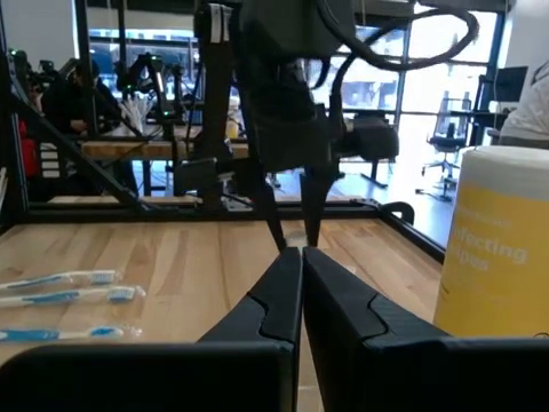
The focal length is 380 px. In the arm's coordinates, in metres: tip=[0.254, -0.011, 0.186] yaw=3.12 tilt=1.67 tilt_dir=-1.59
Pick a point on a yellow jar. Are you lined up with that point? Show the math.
Yellow jar: at (512, 247)
Spot straight below the gripper: below the picture
Offset right in the picture ~ 0.183 m
Offset up in the picture ~ 0.177 m
Picture right, in the arm's axes = (cos(yaw), sin(yaw)) = (cos(3.12), sin(3.12)) = (-1.000, 0.022)
Picture up, in the arm's axes = (-sin(yaw), cos(yaw)) = (-0.022, -1.000)
Move = offset right * picture right + offset up * picture up = 0.183 * (-1.000, 0.022) + 0.177 * (-0.022, -1.000) = (-0.187, -0.173) m
Goal = tip + move = (0.254, -0.011) + (-0.187, -0.173) = (0.067, -0.184) m
Distance to move = sqrt((-0.187)**2 + (-0.173)**2) = 0.255 m
Lined up (within 0.02 m)? 0.255 >= 0.02, so no
